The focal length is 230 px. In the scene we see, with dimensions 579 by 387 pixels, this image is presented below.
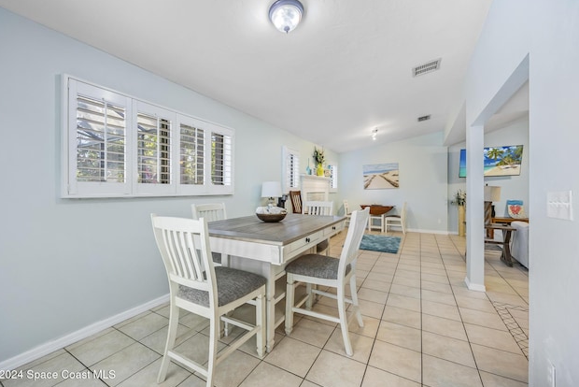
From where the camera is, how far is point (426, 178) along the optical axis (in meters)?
6.28

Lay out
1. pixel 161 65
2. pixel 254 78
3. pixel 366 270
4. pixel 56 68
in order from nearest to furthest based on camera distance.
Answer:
pixel 56 68
pixel 161 65
pixel 254 78
pixel 366 270

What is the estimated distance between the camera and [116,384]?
1369 millimetres

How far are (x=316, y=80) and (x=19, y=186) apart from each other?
9.34 feet

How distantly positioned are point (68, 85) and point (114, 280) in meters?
1.61

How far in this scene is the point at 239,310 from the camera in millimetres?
2045

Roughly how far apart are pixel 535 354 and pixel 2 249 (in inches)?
125

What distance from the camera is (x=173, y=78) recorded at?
7.82 ft

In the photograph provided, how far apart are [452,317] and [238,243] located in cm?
211

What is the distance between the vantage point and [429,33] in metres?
2.23

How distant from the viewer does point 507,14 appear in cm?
162

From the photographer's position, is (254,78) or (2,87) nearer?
(2,87)

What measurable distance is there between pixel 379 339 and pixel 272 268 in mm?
1036

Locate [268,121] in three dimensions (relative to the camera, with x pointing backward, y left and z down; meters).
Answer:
(-3.91, 0.37, -1.24)

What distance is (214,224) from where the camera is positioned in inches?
81.0

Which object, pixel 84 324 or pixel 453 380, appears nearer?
pixel 453 380

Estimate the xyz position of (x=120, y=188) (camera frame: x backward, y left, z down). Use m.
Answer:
(-2.00, 1.49, -0.05)

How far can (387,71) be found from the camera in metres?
2.83

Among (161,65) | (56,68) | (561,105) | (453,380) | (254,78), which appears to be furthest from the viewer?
(254,78)

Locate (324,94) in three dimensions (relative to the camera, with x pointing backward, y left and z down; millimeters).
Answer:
(-3221, -490, -1391)

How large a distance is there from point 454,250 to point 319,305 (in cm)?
353

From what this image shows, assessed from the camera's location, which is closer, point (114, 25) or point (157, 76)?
point (114, 25)

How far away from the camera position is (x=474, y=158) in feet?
8.71
